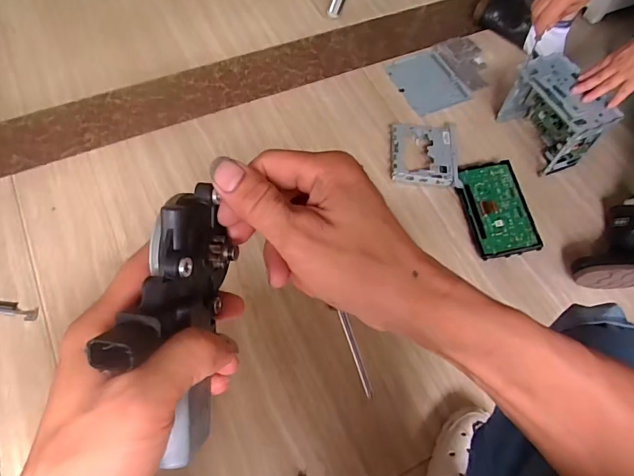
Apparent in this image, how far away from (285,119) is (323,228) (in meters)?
0.786

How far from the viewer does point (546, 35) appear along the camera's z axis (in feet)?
3.421

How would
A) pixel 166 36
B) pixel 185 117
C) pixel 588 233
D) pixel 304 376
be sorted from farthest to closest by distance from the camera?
pixel 166 36, pixel 185 117, pixel 588 233, pixel 304 376

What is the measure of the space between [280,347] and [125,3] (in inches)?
38.99

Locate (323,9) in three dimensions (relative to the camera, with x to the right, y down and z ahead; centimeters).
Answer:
(1.7, -60.1, 114.2)

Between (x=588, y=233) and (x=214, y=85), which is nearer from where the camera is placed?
(x=588, y=233)

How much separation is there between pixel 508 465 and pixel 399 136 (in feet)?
2.324

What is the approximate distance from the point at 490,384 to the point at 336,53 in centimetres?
98.9

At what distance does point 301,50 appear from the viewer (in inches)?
41.77

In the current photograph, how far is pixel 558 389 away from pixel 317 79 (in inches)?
36.18

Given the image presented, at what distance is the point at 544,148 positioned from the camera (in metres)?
0.949

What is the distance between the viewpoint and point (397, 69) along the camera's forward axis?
1039mm

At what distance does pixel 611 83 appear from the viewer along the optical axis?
769 millimetres

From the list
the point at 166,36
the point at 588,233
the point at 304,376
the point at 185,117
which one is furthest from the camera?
the point at 166,36

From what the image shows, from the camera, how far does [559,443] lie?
0.231m

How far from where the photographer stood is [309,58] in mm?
1049

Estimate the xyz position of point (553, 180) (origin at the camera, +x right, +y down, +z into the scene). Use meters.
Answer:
(0.522, -0.126, 0.953)

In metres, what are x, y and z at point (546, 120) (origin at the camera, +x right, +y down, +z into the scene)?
(0.499, -0.255, 0.941)

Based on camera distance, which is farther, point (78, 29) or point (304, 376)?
point (78, 29)

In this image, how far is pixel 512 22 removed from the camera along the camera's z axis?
1.045 meters

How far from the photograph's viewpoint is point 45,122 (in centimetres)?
92.4

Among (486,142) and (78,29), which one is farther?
(78,29)

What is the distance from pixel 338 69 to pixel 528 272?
0.626m
